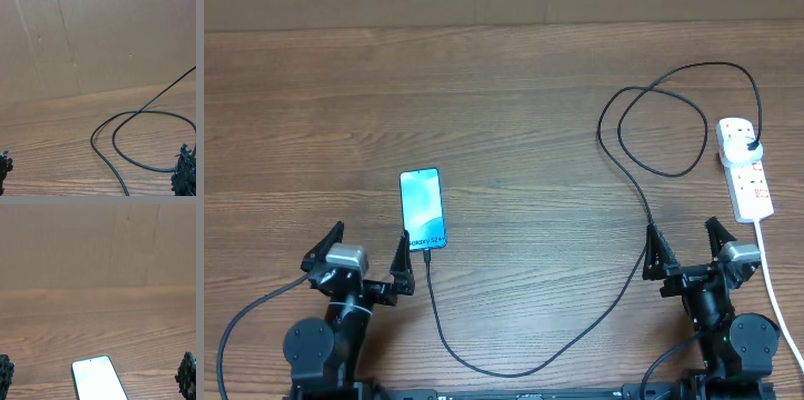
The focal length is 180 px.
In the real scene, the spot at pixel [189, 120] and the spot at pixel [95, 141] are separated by 213 mm, point to point.
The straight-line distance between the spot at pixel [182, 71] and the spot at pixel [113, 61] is 224 mm.
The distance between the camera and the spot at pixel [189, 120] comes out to 394 mm.
